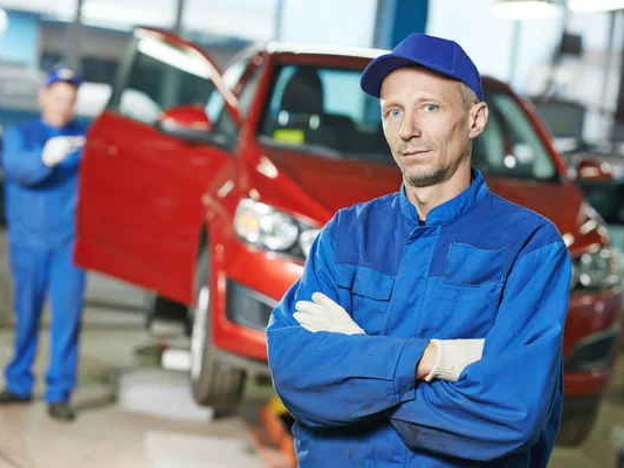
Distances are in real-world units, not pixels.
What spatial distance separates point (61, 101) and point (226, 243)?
60.2 inches

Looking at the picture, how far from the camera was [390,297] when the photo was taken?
2.15m

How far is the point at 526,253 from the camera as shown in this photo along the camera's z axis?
81.6 inches

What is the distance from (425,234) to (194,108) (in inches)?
130

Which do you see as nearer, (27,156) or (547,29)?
(27,156)

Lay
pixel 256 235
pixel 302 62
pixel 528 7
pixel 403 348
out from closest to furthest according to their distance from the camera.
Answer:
pixel 403 348 → pixel 256 235 → pixel 302 62 → pixel 528 7

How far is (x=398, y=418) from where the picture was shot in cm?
205

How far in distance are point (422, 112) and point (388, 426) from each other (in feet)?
2.03

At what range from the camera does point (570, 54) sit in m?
14.9

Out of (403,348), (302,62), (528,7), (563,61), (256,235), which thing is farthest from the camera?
(563,61)

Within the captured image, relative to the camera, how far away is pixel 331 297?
2252mm

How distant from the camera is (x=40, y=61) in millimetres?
14936

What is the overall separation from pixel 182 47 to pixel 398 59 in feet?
12.0

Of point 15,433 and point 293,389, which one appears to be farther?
point 15,433

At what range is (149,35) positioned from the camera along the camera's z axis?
6.18 m

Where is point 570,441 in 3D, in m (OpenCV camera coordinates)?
(1.23, 0.99, 5.17)

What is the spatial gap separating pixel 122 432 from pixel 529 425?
364cm

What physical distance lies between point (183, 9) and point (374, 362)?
1358 cm

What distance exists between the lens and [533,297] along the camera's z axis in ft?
6.70

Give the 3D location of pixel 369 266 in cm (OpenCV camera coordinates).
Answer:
(11, 6, 218)

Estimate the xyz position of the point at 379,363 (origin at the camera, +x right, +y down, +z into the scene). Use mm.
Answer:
(127, 241, 2027)

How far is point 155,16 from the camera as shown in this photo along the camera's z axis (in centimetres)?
1506

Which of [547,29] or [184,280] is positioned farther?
[547,29]
